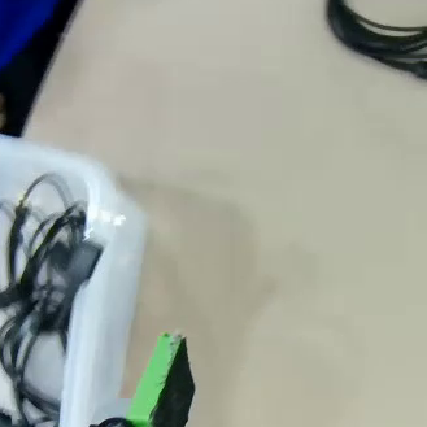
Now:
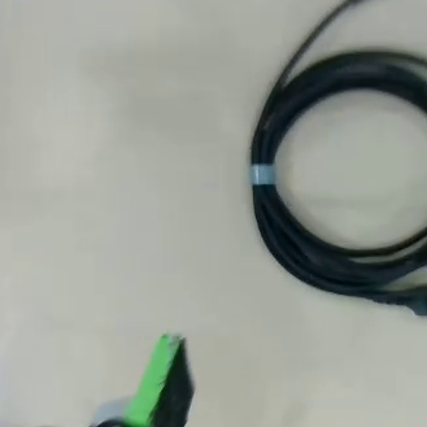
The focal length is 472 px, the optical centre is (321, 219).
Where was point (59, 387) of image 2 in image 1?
[137, 114]
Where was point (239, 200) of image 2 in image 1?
[317, 1]
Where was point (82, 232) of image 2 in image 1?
[205, 10]
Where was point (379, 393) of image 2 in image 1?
[383, 134]
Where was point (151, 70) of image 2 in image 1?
out of view
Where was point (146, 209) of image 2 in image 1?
[255, 0]
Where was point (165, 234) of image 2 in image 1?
[263, 14]
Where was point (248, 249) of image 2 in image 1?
[315, 27]
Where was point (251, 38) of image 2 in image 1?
out of view
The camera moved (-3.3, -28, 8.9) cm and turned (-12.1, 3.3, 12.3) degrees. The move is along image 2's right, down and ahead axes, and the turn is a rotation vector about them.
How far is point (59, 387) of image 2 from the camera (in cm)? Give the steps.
In image 1: (137, 114)
Lens distortion: too large to triangulate
Depth by eye ≈ 31.1 cm
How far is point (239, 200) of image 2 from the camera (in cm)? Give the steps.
In image 1: (317, 1)
Lens distortion: too large to triangulate
Depth by eye ≈ 28.5 cm
